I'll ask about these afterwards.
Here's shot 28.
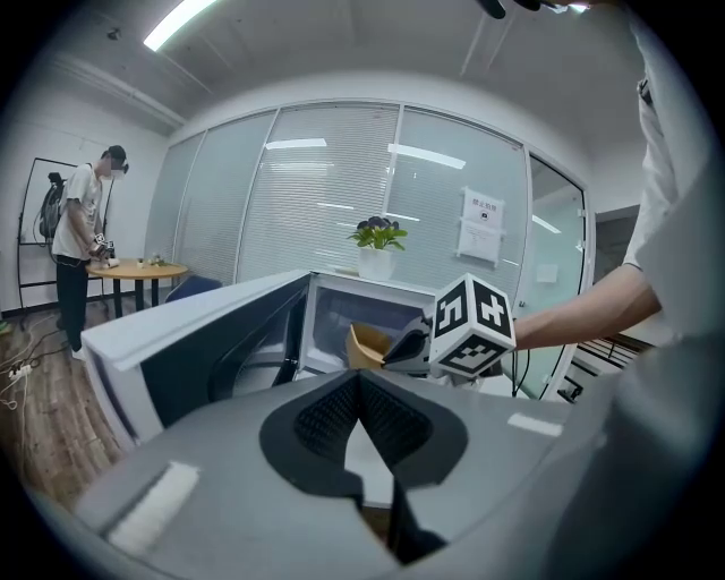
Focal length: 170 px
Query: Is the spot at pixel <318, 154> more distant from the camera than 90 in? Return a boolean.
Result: False
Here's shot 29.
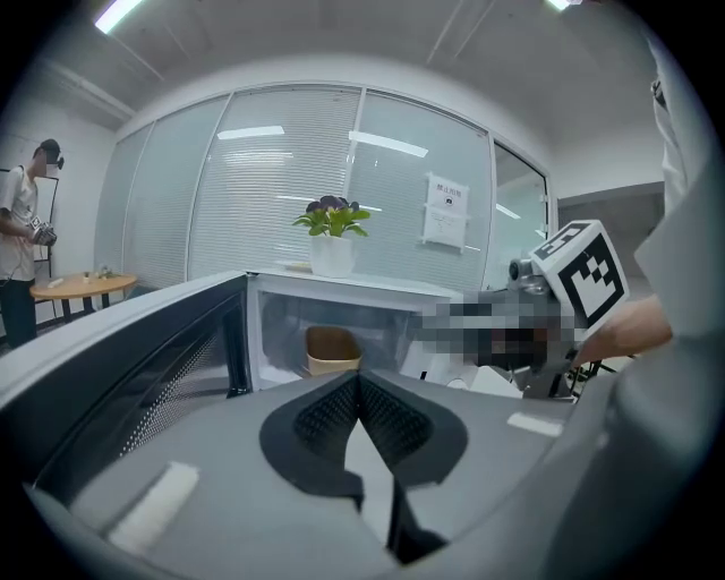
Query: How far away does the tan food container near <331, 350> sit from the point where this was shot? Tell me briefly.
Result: 17.3 in or so.
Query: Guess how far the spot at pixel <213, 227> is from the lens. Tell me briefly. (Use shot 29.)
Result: It's roughly 35.4 in from the lens.
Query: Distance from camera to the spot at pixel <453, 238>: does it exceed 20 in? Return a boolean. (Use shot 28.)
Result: True
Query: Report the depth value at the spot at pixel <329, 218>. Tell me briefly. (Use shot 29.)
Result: Roughly 10.9 in.
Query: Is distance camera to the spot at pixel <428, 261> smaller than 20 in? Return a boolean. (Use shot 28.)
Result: False
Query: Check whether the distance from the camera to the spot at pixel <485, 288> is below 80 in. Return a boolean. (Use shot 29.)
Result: True
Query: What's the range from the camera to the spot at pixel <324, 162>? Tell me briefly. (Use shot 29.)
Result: 36.3 in or so.
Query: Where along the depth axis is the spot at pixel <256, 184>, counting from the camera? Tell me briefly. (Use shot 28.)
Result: Approximately 44.9 in.
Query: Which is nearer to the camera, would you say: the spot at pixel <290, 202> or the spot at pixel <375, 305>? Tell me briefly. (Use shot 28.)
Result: The closer one is the spot at pixel <375, 305>.
